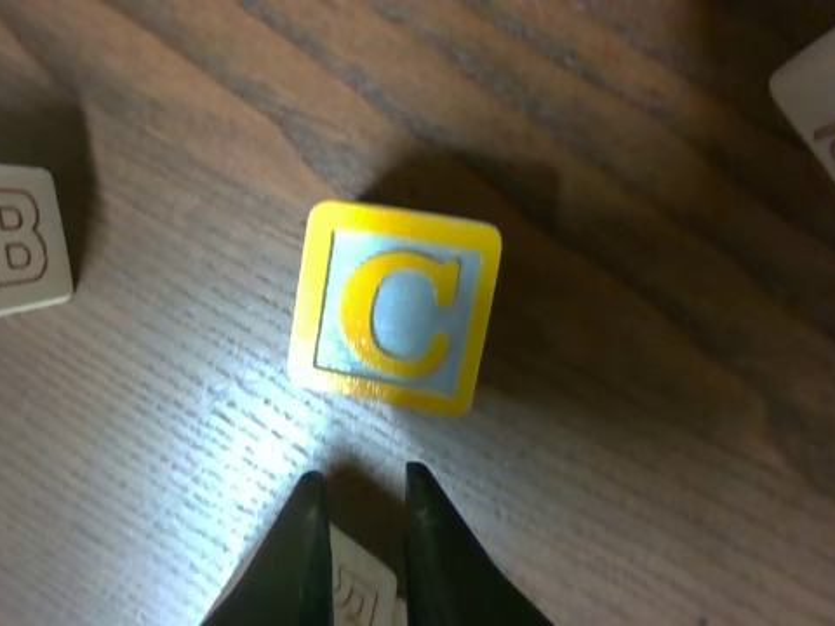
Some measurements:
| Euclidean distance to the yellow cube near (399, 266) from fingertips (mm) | 43 |
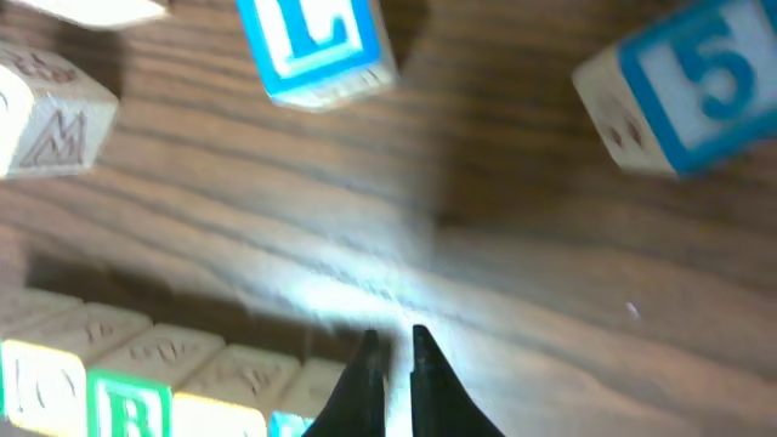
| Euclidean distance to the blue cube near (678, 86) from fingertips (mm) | 87 |
